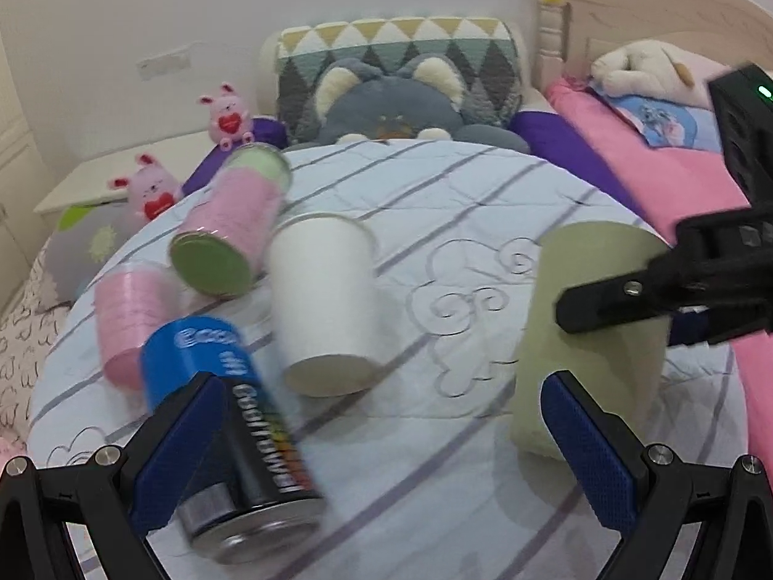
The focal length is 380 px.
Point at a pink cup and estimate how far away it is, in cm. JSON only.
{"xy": [137, 294], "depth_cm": 20.6}
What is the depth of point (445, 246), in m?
0.291
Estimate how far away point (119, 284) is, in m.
0.205
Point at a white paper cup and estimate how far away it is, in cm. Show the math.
Position in the image: (319, 257)
Opposite edges: (318, 213), (329, 396)
Size in the image = sqrt((329 - 318)^2 + (396 - 213)^2) = 183 px
Real size ≈ 10.3 cm
Distance from the camera = focal length * real size / size in the image = 380 * 10.3 / 183 = 21.4 cm
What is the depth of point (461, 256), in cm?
28.1
